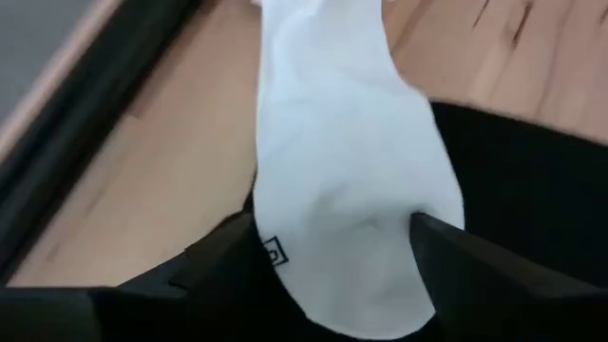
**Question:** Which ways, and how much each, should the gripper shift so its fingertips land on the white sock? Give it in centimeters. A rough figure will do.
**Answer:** right: 1 cm / up: 2 cm / forward: 1 cm

